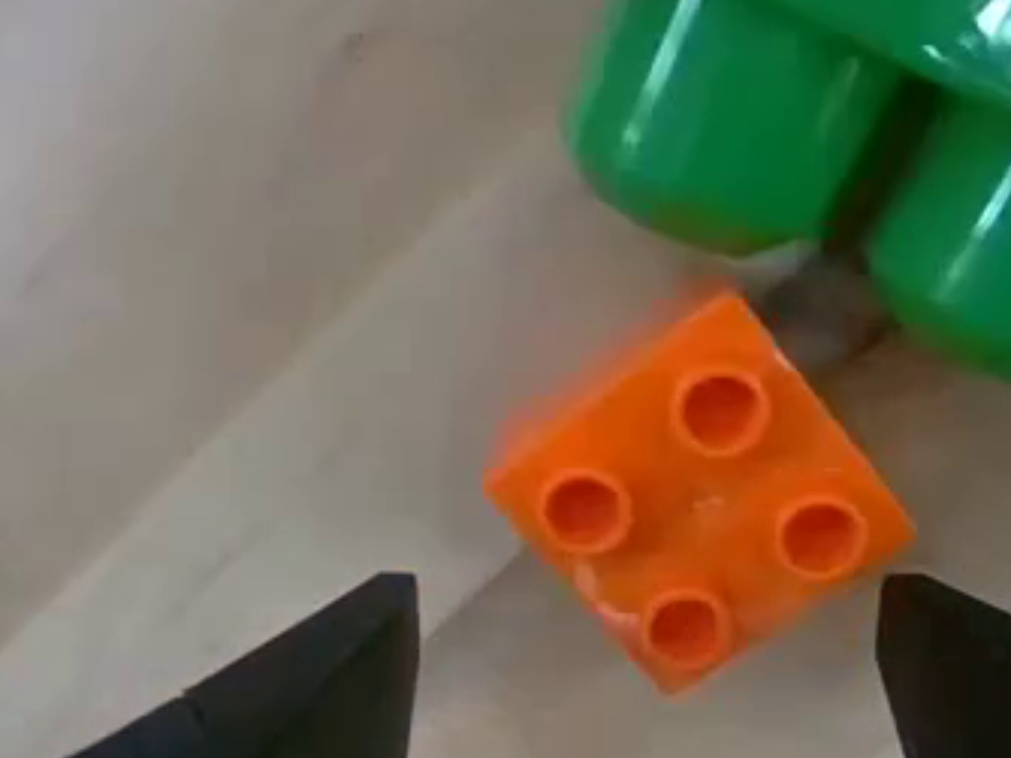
Q1. In a mirrored copy of this image, which would be further left, the chunky green plastic brick seen at column 1009, row 98 or the small four-stud plastic brick seen at column 698, row 493?
A1. The chunky green plastic brick.

Q2. If this photo were mirrored by mistake, on which side of the chunky green plastic brick seen at column 1009, row 98 would the small four-stud plastic brick seen at column 698, row 493 appear, left or right?
A2. Right.

Q3. With y growing downward, would a filter keeping objects whose y is smaller than the y of the small four-stud plastic brick seen at column 698, row 493 keep the chunky green plastic brick seen at column 1009, row 98?
A3. Yes.

Q4. Suppose the photo is turned upside down. Does the small four-stud plastic brick seen at column 698, row 493 end up nearer the bottom than the chunky green plastic brick seen at column 1009, row 98?
A4. No.

